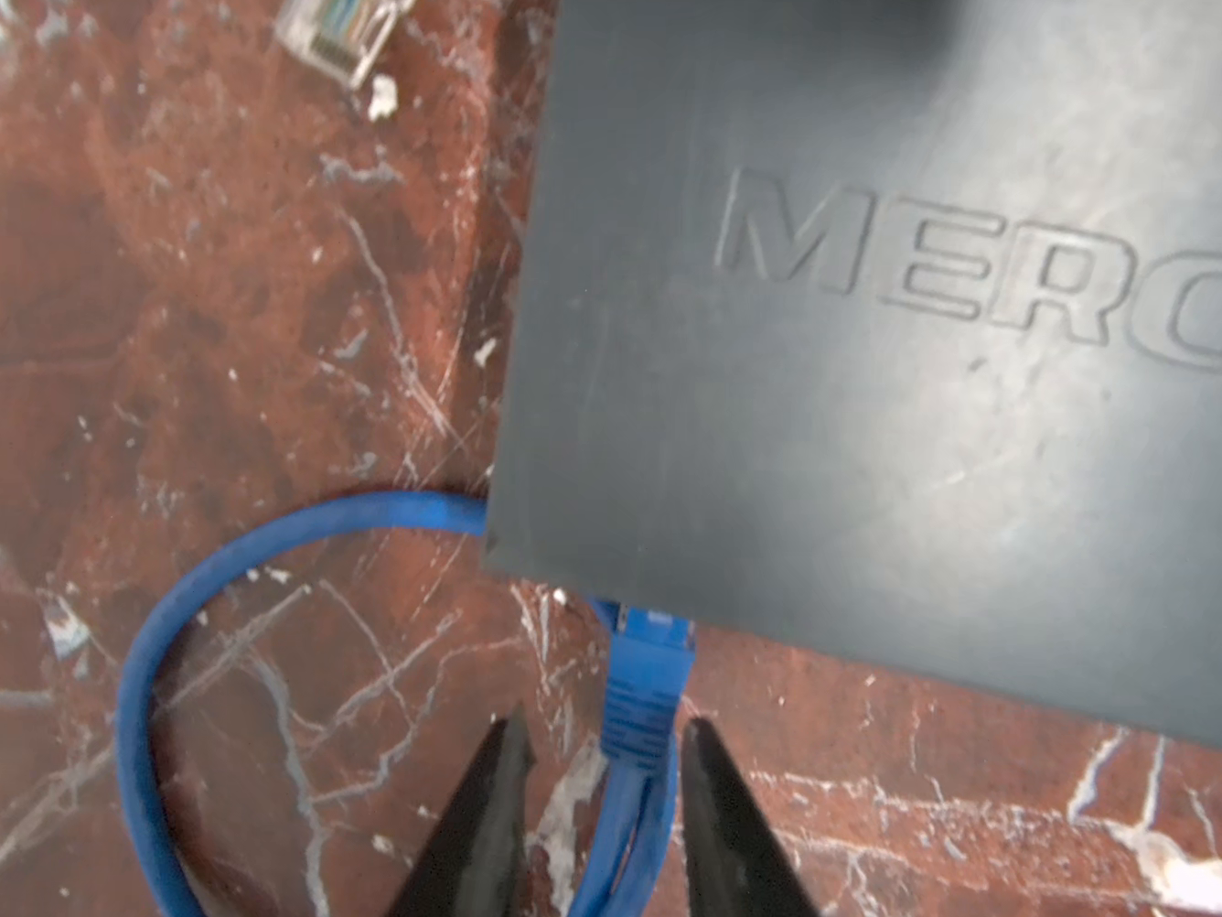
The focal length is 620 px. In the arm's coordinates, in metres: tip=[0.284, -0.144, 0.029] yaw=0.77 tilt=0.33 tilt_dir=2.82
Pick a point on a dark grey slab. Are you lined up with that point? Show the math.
Dark grey slab: at (1001, 364)
Where the gripper would land: (603, 736)
Gap right in the picture ~ 0.051 m
Gap up in the picture ~ 0.057 m
Picture right, in the arm's axes = (cos(yaw), sin(yaw)) = (cos(0.77), sin(0.77)) = (0.718, 0.696)
Picture up, in the arm's axes = (-sin(yaw), cos(yaw)) = (-0.696, 0.718)
Move = gap right * picture right + gap up * picture up = 0.051 * (0.718, 0.696) + 0.057 * (-0.696, 0.718) = (-0.003, 0.076) m
Target = tip + move = (0.284, -0.144) + (-0.003, 0.076) = (0.281, -0.068) m
Distance to move = sqrt((-0.003)**2 + 0.076**2) = 0.076 m
Lined up (within 0.02 m)? 0.076 >= 0.02, so no
